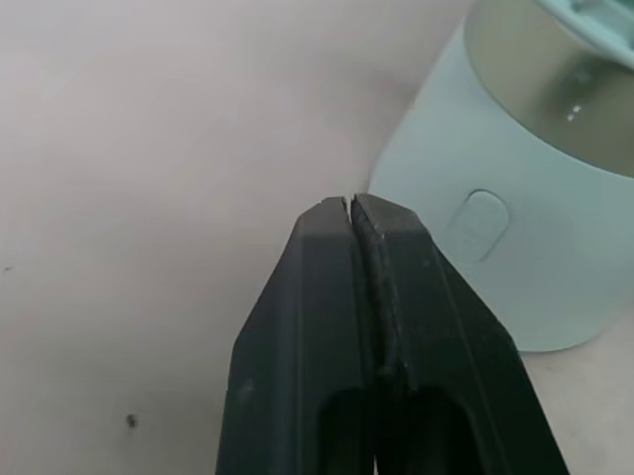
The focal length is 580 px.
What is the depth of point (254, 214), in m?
0.16
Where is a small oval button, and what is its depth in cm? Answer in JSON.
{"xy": [485, 227], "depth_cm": 13.2}
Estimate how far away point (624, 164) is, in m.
0.11
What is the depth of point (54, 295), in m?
0.14
